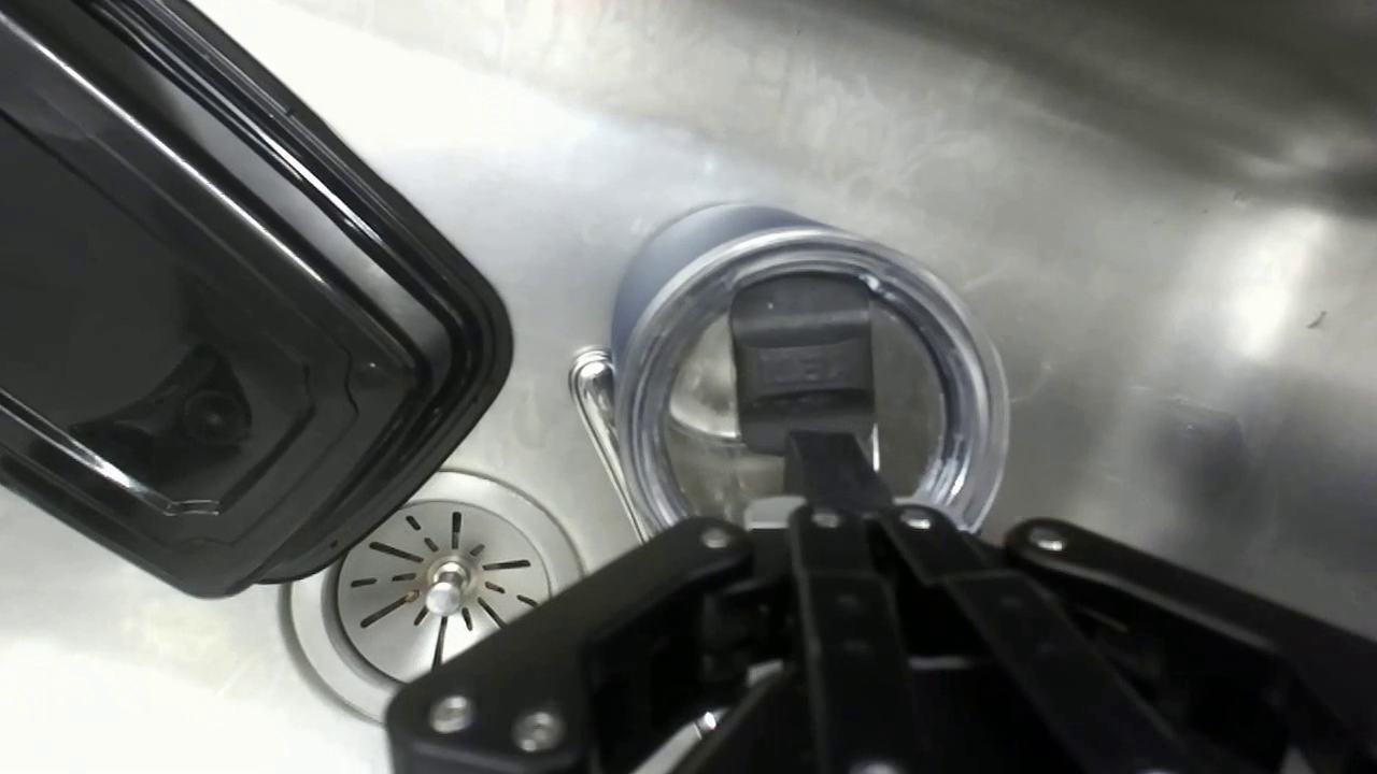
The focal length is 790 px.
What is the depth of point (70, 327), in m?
0.21
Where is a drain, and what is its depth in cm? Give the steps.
Location: (466, 560)
Opposite edges: (310, 665), (536, 506)
Span in pixels = sqrt((536 - 310)^2 + (665 - 506)^2) = 276 px
Physical span ≈ 10.9 cm
Distance = focal length * physical span / span in pixels = 790 * 10.9 / 276 = 31.2 cm
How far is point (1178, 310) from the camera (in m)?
0.30
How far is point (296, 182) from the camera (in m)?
0.23
